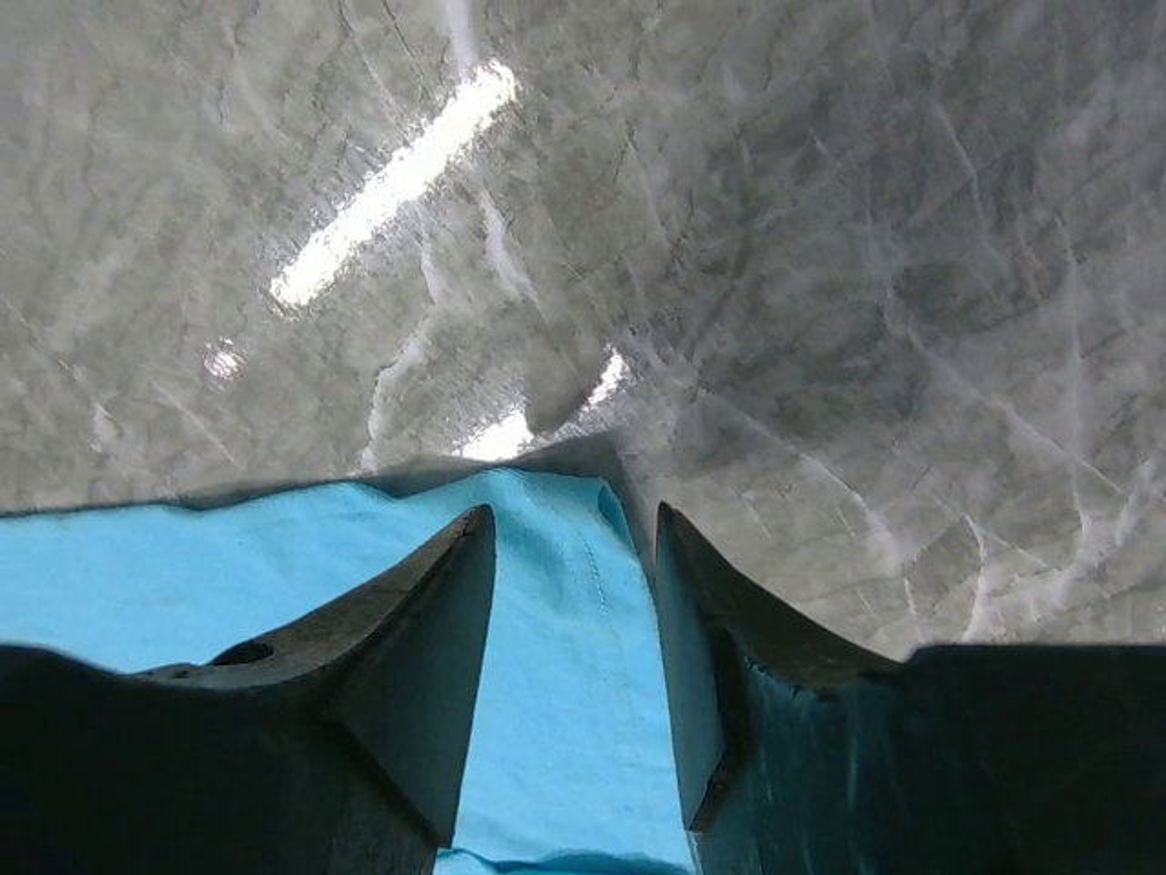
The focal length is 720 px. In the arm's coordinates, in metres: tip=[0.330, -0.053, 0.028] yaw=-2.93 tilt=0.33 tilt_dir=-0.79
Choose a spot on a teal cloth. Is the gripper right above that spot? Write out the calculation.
Teal cloth: pixel (155, 584)
Where the gripper would land: (589, 473)
Offset right in the picture ≈ -0.135 m
Offset up in the picture ≈ -0.059 m
Picture right, in the arm's axes = (cos(yaw), sin(yaw)) = (cos(-2.93), sin(-2.93)) = (-0.978, -0.210)
Picture up, in the arm's axes = (-sin(yaw), cos(yaw)) = (0.210, -0.978)
Move = offset right × picture right + offset up × picture up = -0.135 × (-0.978, -0.210) + (-0.059) × (0.210, -0.978) = (0.120, 0.086) m
New position = tip + move = (0.330, -0.053) + (0.120, 0.086) = (0.450, 0.033) m
Distance to move = √(0.120² + 0.086²) = 0.148 m
Lined up (within 0.02 m)? 0.148 ≥ 0.02, so no
